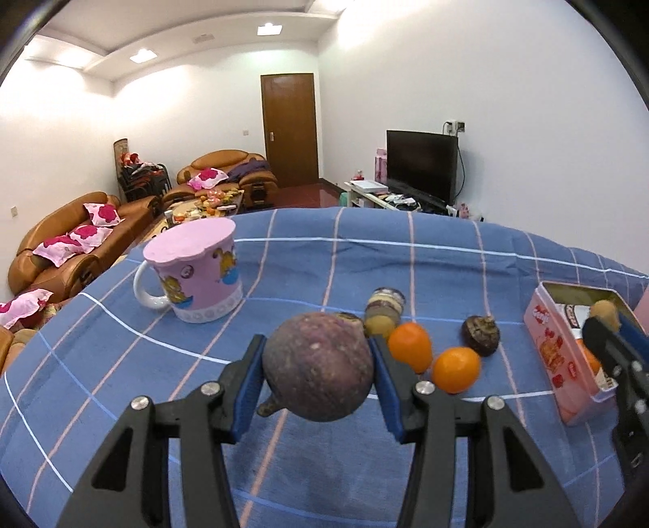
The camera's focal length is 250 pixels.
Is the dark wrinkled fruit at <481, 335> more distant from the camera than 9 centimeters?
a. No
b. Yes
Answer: b.
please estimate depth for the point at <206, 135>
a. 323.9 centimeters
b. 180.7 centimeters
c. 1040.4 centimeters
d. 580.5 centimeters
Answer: a.
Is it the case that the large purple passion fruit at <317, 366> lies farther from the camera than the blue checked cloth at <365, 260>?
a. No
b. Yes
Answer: a.
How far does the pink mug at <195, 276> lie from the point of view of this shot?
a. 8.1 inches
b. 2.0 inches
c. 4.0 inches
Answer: a.
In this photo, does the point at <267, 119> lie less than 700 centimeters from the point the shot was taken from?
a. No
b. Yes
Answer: b.
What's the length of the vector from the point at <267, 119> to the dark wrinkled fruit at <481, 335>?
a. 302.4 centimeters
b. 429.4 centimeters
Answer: b.
